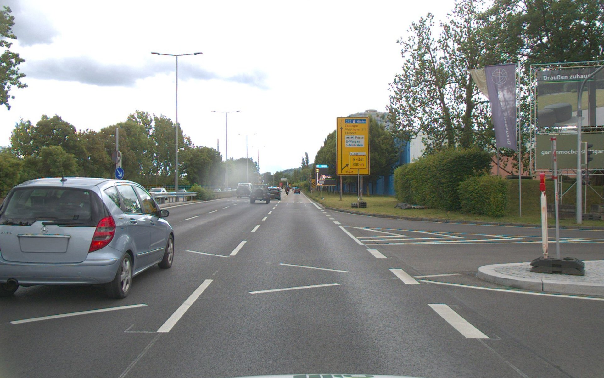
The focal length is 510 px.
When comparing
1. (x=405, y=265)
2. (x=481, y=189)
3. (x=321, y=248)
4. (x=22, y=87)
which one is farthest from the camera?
(x=22, y=87)

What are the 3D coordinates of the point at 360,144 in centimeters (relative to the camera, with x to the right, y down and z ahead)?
(530, -389, 5045)

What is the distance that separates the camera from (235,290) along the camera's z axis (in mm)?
7699

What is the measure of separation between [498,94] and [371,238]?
12.5 metres

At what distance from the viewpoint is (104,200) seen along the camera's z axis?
6.67 m

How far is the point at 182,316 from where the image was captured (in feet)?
20.4

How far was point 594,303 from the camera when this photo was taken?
24.0 ft

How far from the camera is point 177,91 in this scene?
4053cm

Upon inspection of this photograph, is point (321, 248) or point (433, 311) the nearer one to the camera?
point (433, 311)

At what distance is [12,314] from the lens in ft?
20.1

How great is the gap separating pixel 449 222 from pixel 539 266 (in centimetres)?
1499

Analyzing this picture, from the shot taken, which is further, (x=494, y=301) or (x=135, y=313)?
(x=494, y=301)

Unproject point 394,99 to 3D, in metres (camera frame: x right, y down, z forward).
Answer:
(7.71, -7.23, 44.68)

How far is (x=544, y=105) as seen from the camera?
23541mm

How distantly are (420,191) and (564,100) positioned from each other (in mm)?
12423

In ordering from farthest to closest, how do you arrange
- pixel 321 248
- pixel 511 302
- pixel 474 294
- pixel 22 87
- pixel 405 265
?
pixel 22 87
pixel 321 248
pixel 405 265
pixel 474 294
pixel 511 302

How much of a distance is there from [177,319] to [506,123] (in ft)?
69.9

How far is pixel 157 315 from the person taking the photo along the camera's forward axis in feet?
20.3

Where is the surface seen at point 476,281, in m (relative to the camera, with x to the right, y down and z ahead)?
(2.92, 1.57, 8.76)

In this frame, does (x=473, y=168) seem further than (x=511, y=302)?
Yes

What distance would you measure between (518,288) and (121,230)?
609 centimetres

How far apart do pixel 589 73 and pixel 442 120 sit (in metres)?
17.5

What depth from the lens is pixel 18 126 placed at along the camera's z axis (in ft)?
235
